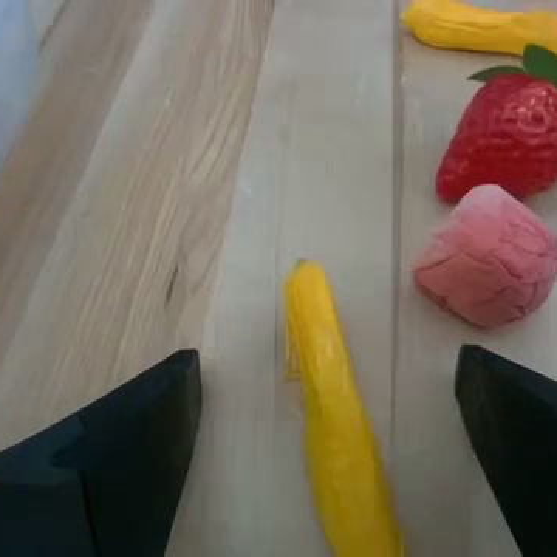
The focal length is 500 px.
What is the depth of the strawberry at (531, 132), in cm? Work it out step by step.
True size ≈ 3.5 cm
Opposite edges: (526, 47), (536, 192)
Size in the image = √((536 - 526)² + (192 - 47)²) = 145 px
Depth = focal length · true size / size in the image = 500 · 3.5 / 145 = 12.1 cm
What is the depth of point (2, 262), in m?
0.128
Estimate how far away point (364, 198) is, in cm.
13.8
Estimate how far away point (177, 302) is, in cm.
12.2
